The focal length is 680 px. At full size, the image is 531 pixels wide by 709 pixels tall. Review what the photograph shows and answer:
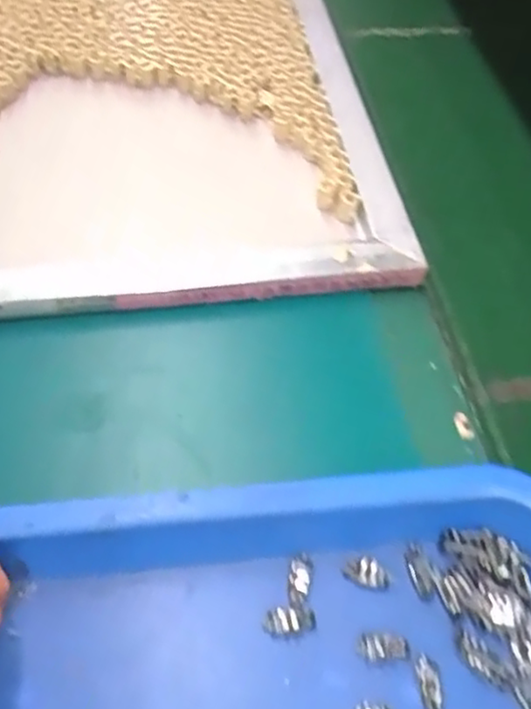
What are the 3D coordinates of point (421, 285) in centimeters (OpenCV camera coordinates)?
(11.1, -5.0, 48.7)

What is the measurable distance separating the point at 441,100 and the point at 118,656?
24.09 inches

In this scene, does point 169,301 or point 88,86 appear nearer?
point 169,301

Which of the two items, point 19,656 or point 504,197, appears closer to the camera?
point 19,656

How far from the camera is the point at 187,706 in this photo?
0.340 m

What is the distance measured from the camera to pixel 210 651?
350 mm

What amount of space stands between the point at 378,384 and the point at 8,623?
25.4cm

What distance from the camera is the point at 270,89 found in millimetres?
584

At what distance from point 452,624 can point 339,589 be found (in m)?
0.057

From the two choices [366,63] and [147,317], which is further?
[366,63]

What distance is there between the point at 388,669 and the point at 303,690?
42mm

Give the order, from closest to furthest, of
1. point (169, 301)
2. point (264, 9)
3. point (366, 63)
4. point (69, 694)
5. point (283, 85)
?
point (69, 694), point (169, 301), point (283, 85), point (264, 9), point (366, 63)

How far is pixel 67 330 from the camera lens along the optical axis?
453 millimetres

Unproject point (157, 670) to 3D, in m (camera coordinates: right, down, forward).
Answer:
(-0.053, 0.153, 0.346)

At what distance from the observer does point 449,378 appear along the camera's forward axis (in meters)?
0.444

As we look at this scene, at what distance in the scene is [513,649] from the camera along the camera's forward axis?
356 mm

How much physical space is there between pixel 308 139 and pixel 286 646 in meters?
0.375

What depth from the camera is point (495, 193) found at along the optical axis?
0.701 meters

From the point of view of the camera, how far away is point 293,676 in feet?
1.130

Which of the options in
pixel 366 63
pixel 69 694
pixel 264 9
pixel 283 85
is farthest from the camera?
pixel 366 63

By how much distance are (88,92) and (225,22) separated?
15.5 centimetres

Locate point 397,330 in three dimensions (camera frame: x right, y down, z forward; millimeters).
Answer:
(88, -17, 462)

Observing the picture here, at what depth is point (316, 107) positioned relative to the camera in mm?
558
